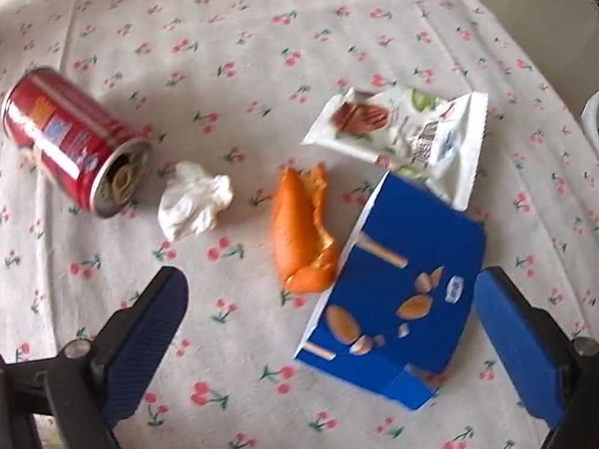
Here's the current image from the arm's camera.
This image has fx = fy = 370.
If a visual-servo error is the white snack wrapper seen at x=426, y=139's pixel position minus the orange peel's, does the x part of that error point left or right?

right

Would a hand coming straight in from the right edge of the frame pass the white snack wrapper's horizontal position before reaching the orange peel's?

yes

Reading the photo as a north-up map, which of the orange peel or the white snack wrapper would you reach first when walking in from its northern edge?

the white snack wrapper

